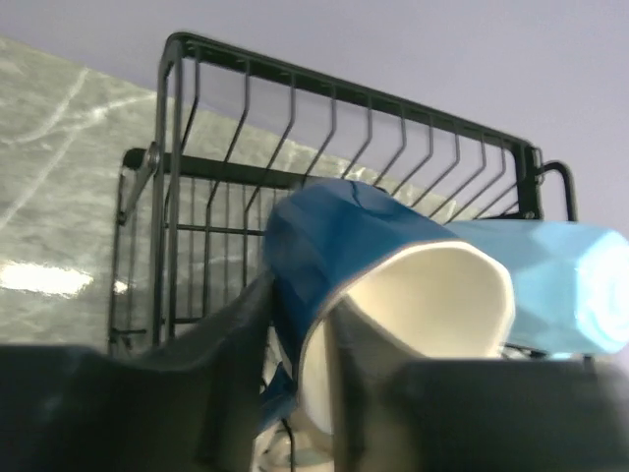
Operator: please estimate depth for the dark blue cup seen at (334,231)
Measure in centimetres. Roughly is fine.
Robot: About 13 cm
Operator: Estimate how far from the lens the dish rack seen at (162,197) is. Measure in centimetres. Roughly is fine.
Robot: About 16 cm
Operator: Judging from the image, how far is the dish rack seen at (162,197) from the dark blue cup seen at (334,231)? Measure in centimetres. Roughly is fine.
Robot: About 8 cm
Operator: Please tell me the depth of the light blue cup seen at (560,289) as seen from the camera. Measure in centimetres. Roughly is fine.
Robot: About 19 cm
